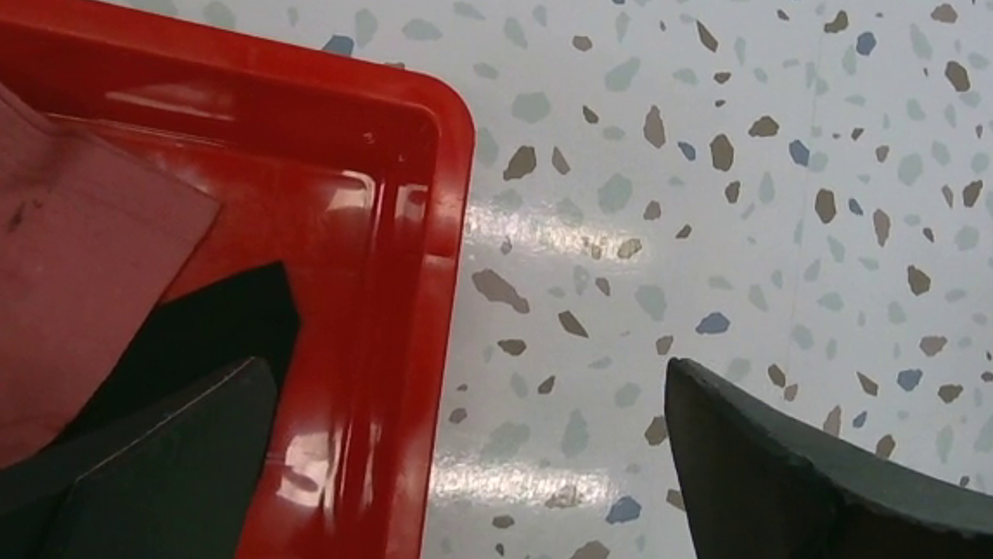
Relative to my fingers, the cloth at <66, 236> is on my left.
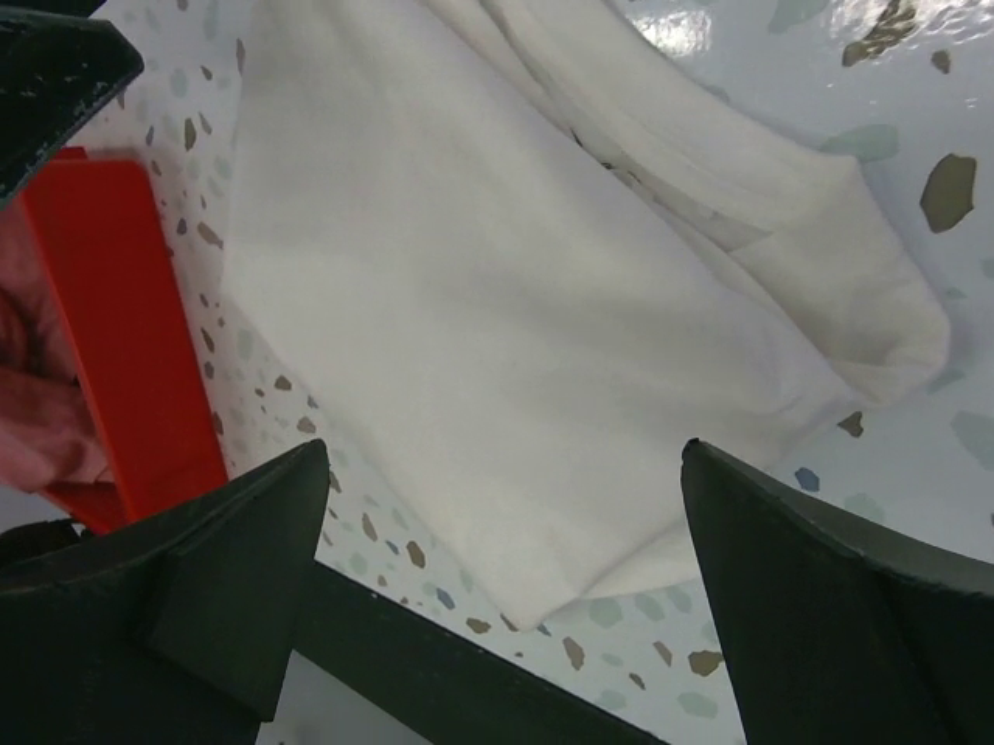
Relative to my fingers, the cloth at <536, 264> is on my right.
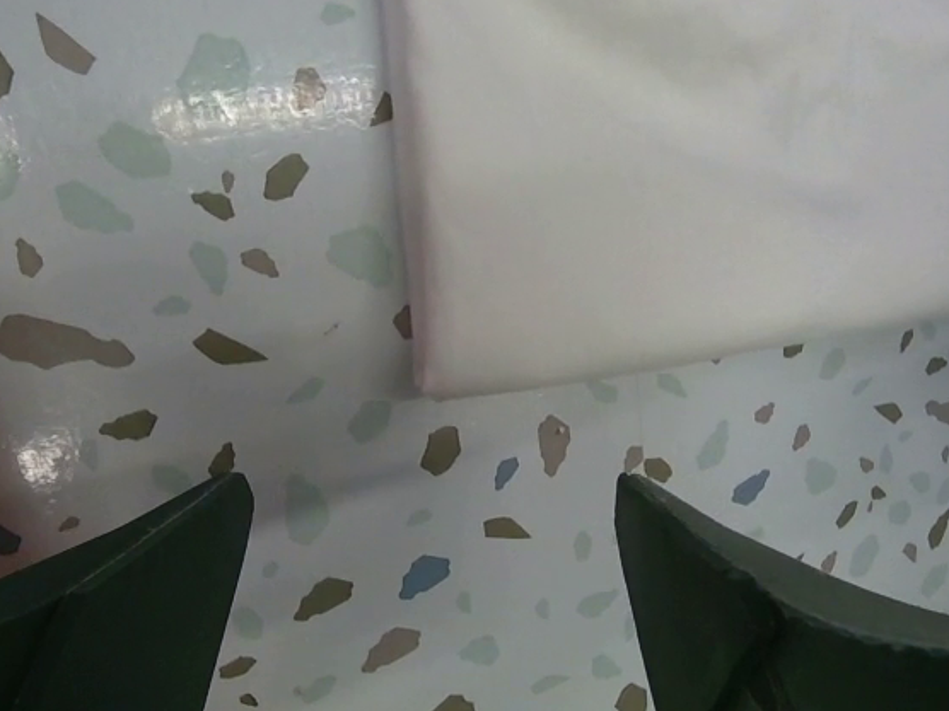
Relative to my fingers, the cloth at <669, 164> is on my right.
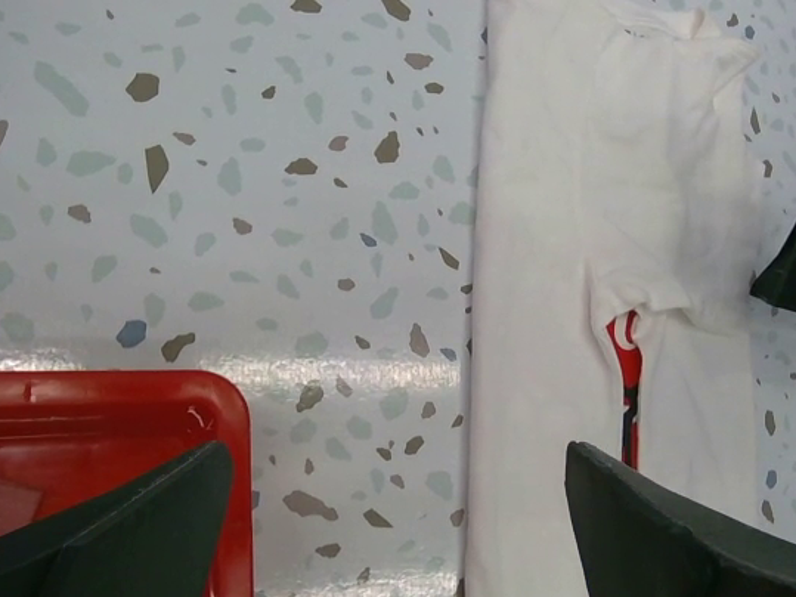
Relative to my fingers, the cloth at <616, 185> is on my right.
